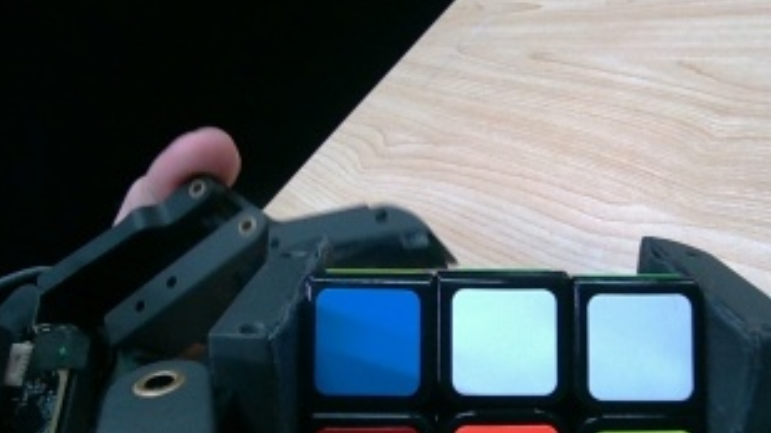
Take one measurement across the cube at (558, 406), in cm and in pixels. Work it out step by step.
Real span ~ 5.9 cm
Endpoints: (302, 406), (705, 406)
Apparent span = 705 - 302 = 403 px
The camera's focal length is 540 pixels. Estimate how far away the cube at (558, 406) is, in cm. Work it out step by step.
Depth = focal length * real span / apparent span = 540 * 5.9 / 403 = 7.9 cm
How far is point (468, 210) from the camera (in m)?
0.326
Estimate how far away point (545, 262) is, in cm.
26.8
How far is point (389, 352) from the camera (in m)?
0.079
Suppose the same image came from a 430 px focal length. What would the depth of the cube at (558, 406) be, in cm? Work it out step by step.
Depth = focal length * real span / apparent span = 430 * 5.9 / 403 = 6.3 cm
